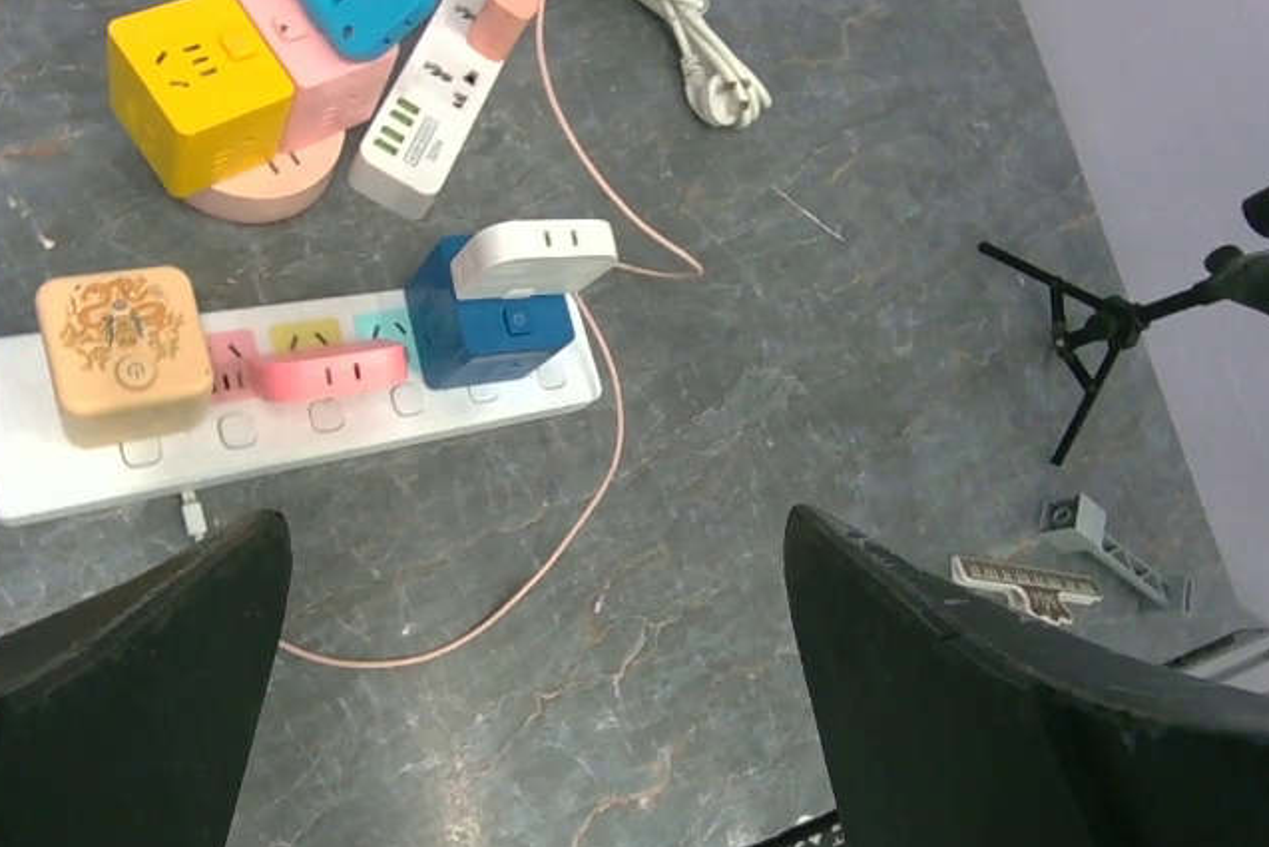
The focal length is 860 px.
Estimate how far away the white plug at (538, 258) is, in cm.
36.9
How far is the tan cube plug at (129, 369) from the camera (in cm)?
35.0
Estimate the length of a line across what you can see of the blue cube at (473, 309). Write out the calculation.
Real size ≈ 7.0 cm
Opposite edges: (413, 322), (547, 295)
Size in pixels = sqrt((547 - 413)^2 + (322 - 295)^2) = 137 px
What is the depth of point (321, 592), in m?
0.423
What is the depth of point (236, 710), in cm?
12.1
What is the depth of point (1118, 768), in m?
0.062
